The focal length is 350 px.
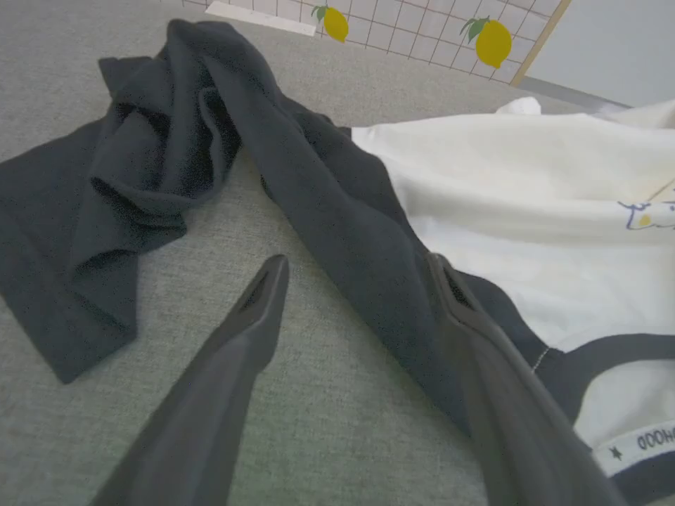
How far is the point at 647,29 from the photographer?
79.8 centimetres

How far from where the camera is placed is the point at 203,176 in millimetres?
179

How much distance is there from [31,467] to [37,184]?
0.418 ft

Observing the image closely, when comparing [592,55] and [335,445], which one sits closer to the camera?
[335,445]

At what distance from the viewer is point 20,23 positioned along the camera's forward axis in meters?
0.243

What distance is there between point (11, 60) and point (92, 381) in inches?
9.24

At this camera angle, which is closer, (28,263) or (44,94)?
(28,263)

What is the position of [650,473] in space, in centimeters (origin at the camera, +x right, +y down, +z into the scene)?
(13.5, 9.5, 14.3)

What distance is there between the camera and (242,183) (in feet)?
0.616

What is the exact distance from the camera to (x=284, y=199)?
171 mm

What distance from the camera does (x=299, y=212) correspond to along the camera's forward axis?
0.170m

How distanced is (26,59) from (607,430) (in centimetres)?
39.6

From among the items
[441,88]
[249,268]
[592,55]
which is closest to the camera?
[249,268]

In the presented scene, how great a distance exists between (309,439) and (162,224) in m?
0.114

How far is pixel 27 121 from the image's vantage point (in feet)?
0.615

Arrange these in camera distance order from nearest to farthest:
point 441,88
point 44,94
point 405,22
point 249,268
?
point 249,268 < point 44,94 < point 441,88 < point 405,22

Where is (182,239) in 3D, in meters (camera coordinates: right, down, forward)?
(-0.073, -0.006, 0.164)

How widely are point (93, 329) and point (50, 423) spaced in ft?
0.111

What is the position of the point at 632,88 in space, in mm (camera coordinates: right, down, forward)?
(833, -466, 924)

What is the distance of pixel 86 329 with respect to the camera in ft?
0.441

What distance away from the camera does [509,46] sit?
711 mm

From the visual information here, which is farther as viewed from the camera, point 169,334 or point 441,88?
point 441,88
